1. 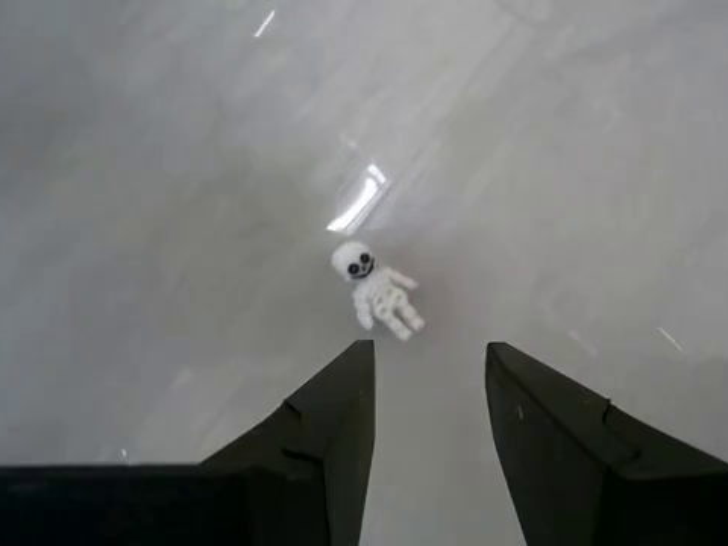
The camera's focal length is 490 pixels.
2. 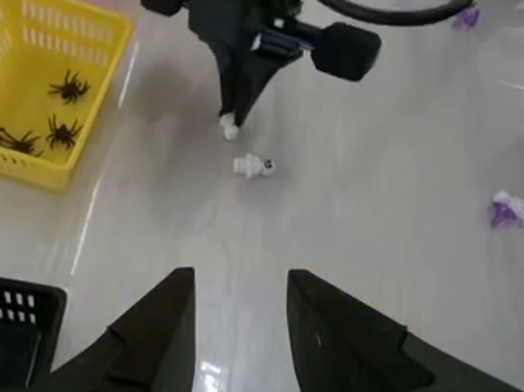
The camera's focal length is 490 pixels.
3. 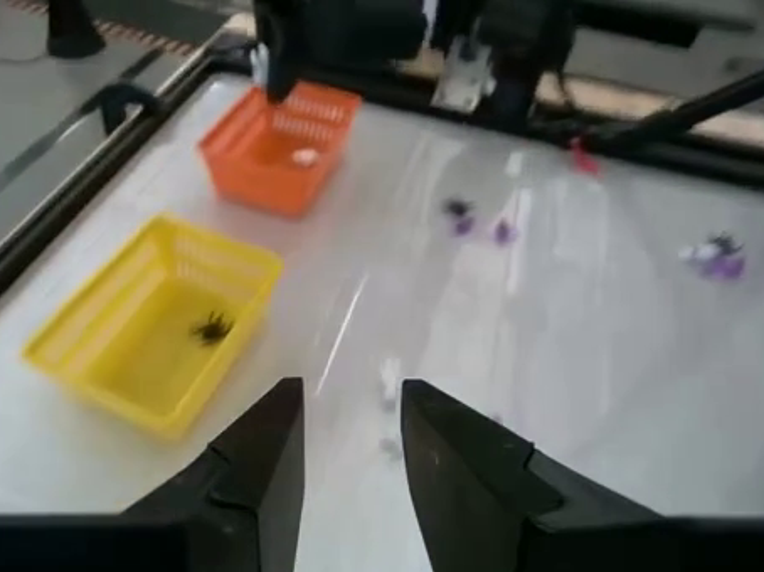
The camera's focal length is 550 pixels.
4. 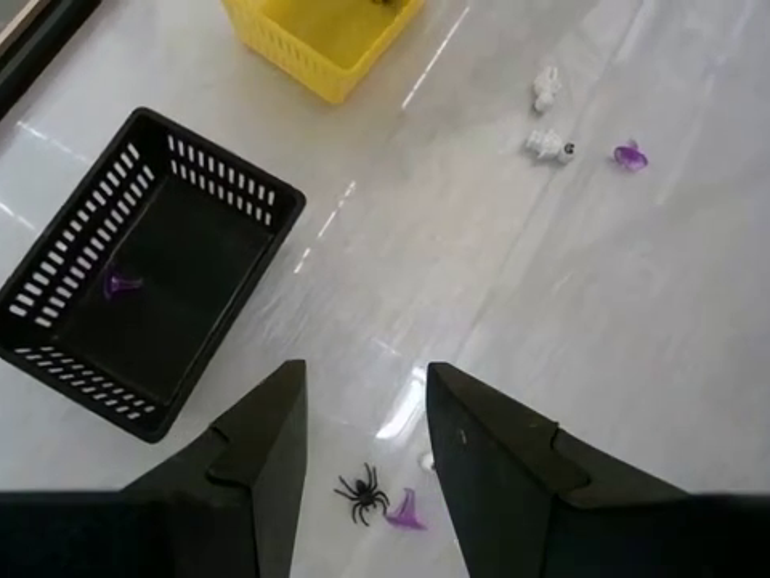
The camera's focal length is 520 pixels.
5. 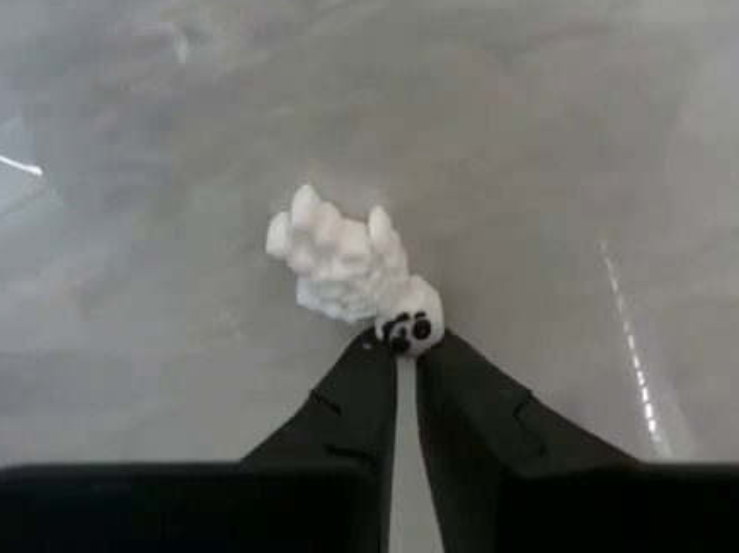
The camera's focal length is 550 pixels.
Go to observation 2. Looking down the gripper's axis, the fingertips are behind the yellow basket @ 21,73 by 32.2 centimetres.
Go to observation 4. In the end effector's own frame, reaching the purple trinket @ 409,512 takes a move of 4.1 centimetres right, 17.1 centimetres down and 14.8 centimetres forward.
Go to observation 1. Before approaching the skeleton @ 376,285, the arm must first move 1.4 centimetres left and 0.1 centimetres up.
